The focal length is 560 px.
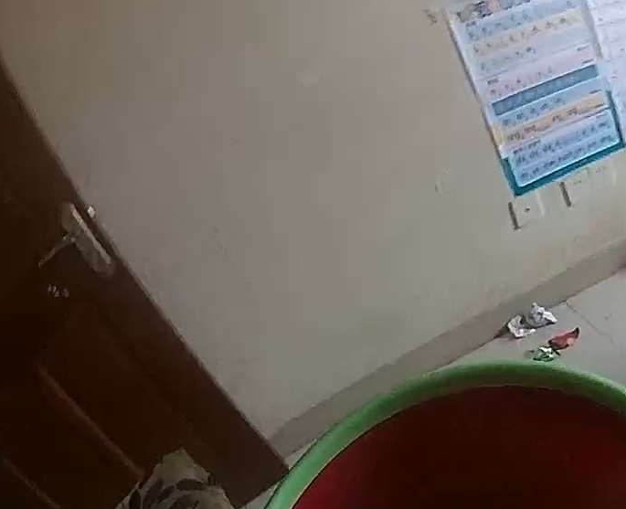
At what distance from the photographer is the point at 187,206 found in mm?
1378

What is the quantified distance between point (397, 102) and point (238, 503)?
1194mm

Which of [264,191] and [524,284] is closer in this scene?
[264,191]

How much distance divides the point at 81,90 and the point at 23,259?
40.0cm

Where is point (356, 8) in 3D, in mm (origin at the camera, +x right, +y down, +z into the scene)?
(64, -592, 1263)

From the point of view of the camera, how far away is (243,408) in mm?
1602

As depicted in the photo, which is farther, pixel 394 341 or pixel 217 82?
pixel 394 341

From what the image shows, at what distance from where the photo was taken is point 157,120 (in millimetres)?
1291

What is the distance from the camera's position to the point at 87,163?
1294 mm

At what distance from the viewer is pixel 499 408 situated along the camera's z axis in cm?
27.4

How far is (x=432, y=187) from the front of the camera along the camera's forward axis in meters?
1.45

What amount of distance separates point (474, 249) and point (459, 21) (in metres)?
0.64

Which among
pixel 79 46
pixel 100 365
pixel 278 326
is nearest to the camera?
pixel 79 46

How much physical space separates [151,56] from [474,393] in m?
1.21

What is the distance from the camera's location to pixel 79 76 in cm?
122.0

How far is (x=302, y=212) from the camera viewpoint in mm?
1428

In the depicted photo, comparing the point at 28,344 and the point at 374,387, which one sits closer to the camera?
the point at 28,344

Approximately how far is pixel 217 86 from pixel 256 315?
0.60 m

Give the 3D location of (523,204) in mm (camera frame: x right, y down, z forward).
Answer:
(570, -153, 1489)

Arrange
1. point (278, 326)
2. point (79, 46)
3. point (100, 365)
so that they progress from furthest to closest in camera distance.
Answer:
point (278, 326), point (100, 365), point (79, 46)

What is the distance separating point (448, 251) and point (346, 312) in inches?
12.67

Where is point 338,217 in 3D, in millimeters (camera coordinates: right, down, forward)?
(63, -95, 1443)

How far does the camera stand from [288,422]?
1.64m
